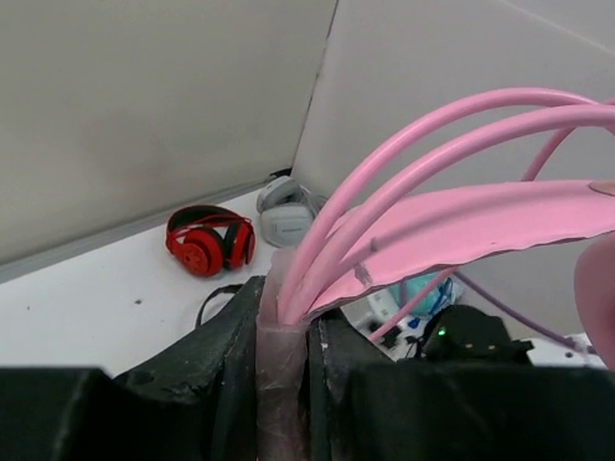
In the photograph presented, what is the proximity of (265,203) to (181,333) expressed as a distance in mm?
324

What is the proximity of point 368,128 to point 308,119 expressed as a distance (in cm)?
17.9

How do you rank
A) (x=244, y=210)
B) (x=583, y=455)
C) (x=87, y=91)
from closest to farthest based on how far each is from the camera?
(x=583, y=455), (x=87, y=91), (x=244, y=210)

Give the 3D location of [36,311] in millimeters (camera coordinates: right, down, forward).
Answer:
(-415, 125, 739)

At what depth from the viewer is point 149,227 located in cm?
95.7

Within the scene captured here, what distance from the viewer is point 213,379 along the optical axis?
2.94 inches

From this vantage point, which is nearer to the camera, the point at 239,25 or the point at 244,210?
the point at 239,25

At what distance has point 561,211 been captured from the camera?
0.405 ft

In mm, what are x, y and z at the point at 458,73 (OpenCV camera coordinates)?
(268, -279, 866)

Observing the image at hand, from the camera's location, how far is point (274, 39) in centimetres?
92.3

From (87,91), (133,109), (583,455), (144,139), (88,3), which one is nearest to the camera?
(583,455)

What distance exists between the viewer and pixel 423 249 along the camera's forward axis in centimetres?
11.7

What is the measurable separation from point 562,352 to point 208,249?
1.845 feet

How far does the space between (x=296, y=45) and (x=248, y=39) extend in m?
0.14

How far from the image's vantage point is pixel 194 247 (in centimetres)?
84.4

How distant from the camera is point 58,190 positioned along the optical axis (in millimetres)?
795

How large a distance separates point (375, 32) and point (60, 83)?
0.58 metres

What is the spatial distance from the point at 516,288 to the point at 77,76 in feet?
2.73

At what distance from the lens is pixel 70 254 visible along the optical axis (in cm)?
84.9

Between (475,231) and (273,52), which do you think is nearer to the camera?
(475,231)

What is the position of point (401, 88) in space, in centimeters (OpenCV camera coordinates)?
(18.3, -27.8, 95.6)

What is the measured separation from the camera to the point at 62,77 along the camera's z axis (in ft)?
2.23

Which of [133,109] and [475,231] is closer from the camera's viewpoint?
[475,231]
